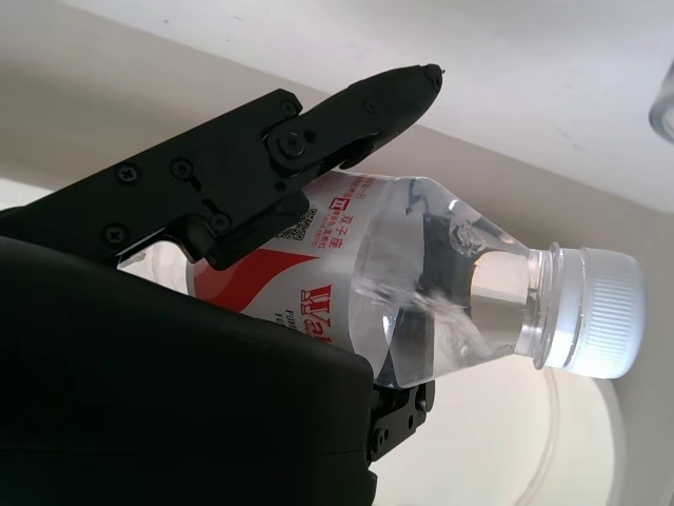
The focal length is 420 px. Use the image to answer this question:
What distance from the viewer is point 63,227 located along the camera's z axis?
2.55 inches

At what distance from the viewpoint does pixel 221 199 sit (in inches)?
3.04
